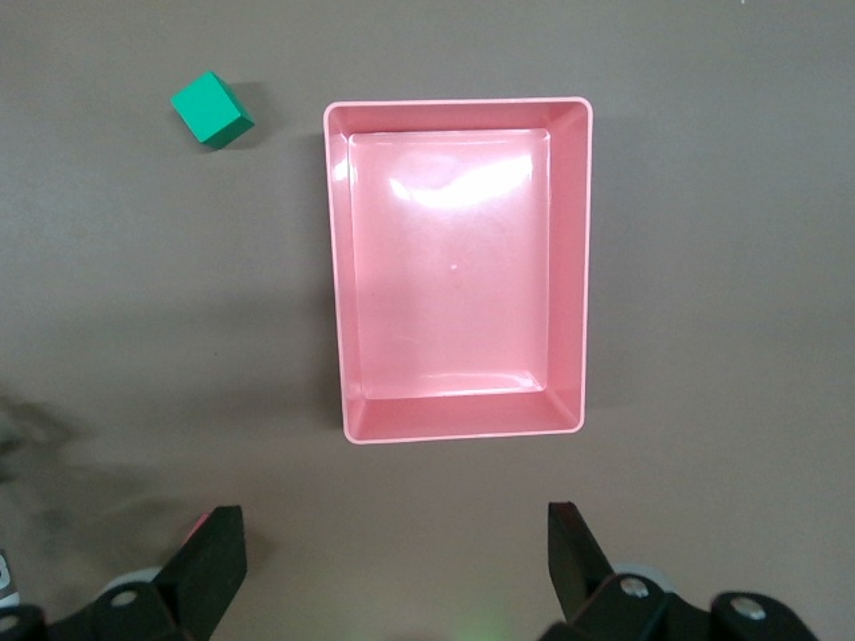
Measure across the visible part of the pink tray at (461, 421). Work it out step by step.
Physical size ≈ 32.4 cm
Edge pixels: (457, 101), (464, 437)
Apparent size = √((464 - 457)² + (437 - 101)²) = 336 px
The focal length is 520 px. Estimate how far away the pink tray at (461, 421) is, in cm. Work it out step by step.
Depth = focal length · physical size / apparent size = 520 · 32.4 / 336 = 50.1 cm
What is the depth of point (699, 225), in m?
0.584
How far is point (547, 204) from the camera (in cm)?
56.9
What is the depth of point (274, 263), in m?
0.569
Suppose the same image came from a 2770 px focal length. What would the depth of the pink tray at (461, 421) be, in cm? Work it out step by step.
Depth = focal length · physical size / apparent size = 2770 · 32.4 / 336 = 267.1 cm
